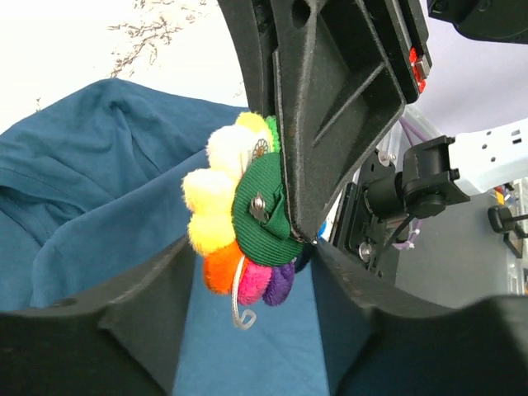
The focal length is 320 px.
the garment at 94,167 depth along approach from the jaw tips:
13.0 cm
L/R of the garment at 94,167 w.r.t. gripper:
Left
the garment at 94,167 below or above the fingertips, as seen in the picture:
Above
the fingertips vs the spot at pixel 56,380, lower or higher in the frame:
Higher
